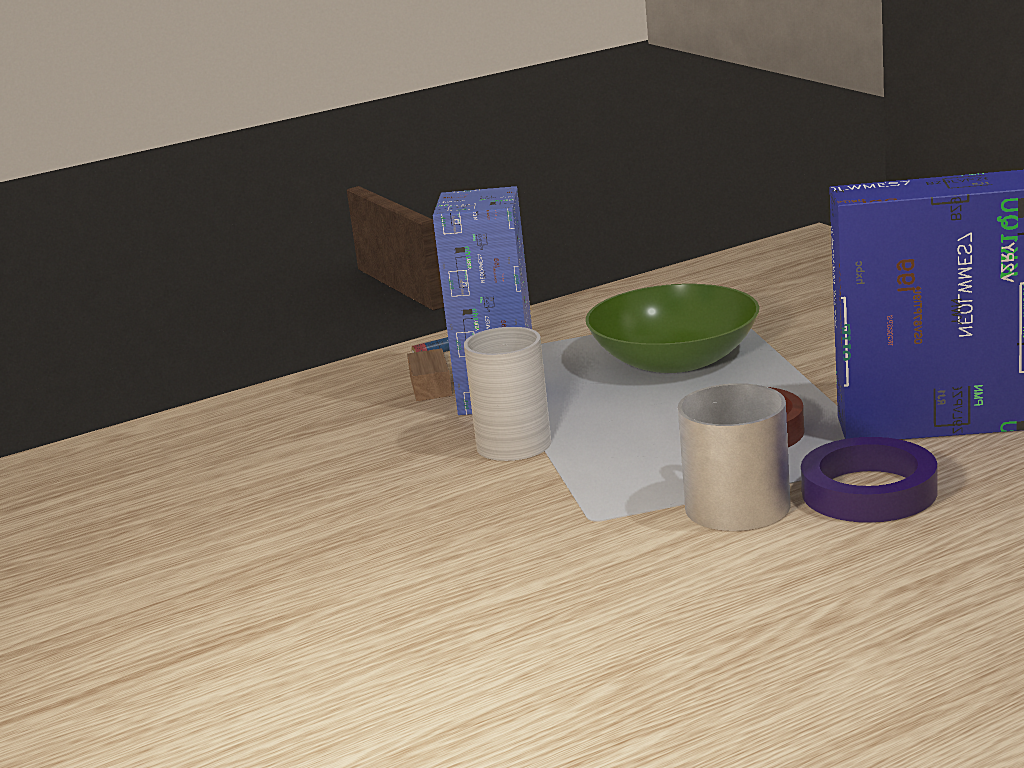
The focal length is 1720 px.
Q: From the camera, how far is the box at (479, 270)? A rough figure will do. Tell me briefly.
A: The depth of the box at (479, 270) is 1.5 m.
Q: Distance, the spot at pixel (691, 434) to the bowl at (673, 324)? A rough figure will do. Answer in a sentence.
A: In the real scene, the spot at pixel (691, 434) and the bowl at (673, 324) are separated by 0.4 m, point to point.
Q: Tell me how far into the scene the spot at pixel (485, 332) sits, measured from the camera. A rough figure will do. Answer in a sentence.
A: In camera coordinates, the spot at pixel (485, 332) has a depth of 1.5 m.
